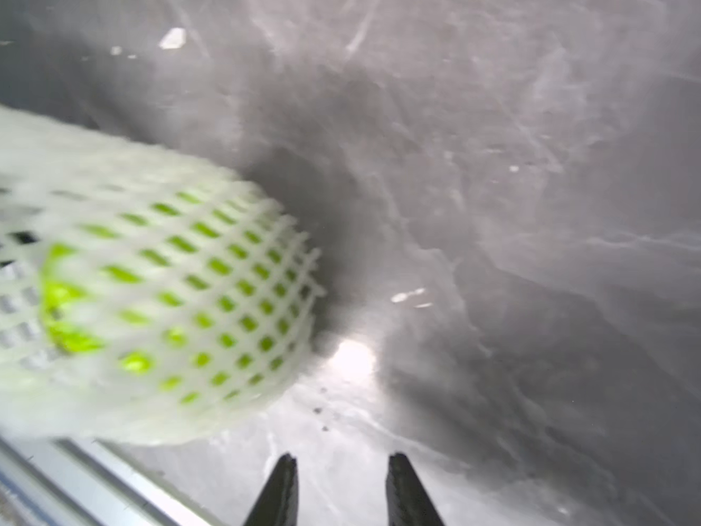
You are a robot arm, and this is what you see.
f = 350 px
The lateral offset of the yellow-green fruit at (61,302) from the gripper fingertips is 6 cm to the left.
